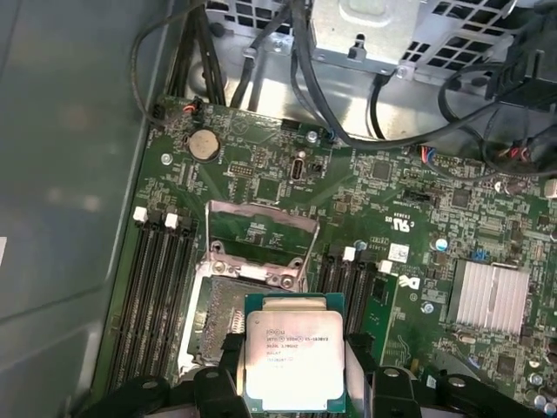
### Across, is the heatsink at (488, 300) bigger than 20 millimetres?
Yes.

